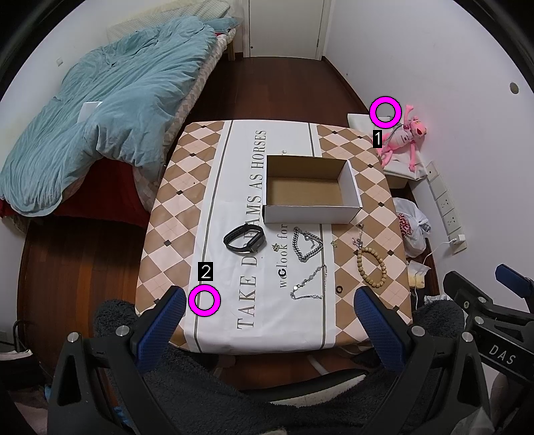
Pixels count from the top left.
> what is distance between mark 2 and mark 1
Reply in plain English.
Taking depth into account, mark 2 and mark 1 are 141.7cm apart.
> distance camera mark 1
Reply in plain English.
Measured from the camera, mark 1 is 102.1cm away.
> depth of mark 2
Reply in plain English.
From where the picture was taken, mark 2 is about 34.1cm away.
